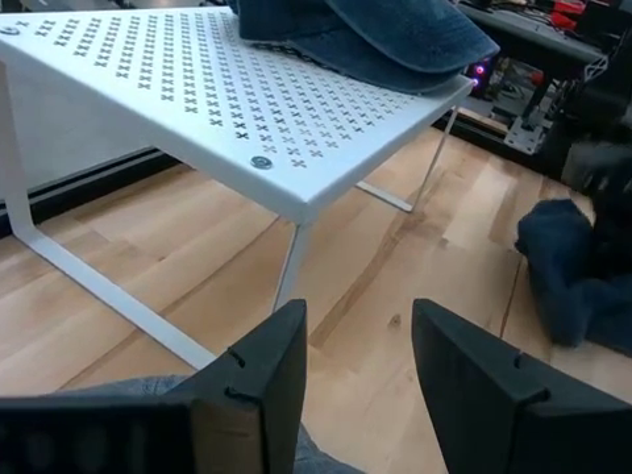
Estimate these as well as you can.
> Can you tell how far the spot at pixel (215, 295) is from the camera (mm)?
Approximately 321mm
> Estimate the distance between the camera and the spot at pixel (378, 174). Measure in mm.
Approximately 513mm
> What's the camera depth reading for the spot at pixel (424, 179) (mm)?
Approximately 530mm
